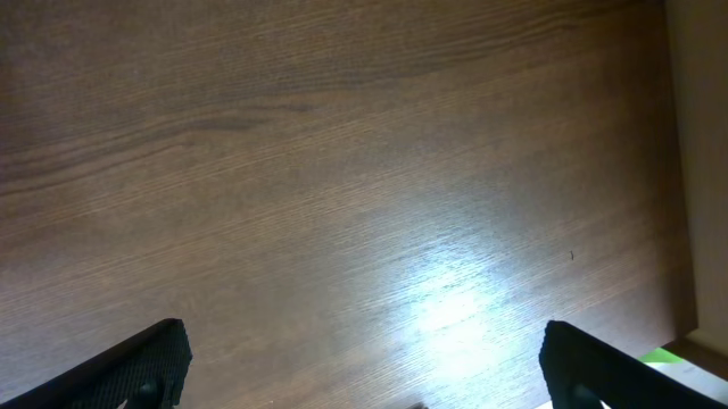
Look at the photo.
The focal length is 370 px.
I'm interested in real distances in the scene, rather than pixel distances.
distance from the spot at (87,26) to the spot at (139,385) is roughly 11.5 inches
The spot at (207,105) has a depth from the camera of 11.4 inches.
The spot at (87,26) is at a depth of 10.4 inches.
